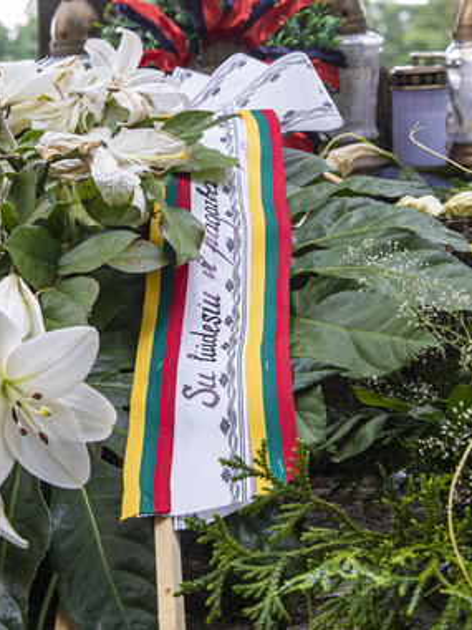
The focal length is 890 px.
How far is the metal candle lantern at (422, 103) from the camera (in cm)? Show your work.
Endpoints: (419, 52), (420, 168)
Real size ≈ 23.8 cm
Size in the image = sqrt((420 - 419)^2 + (168 - 52)^2) = 116 px
Distance from the camera = focal length * real size / size in the image = 890 * 23.8 / 116 = 182.6 cm
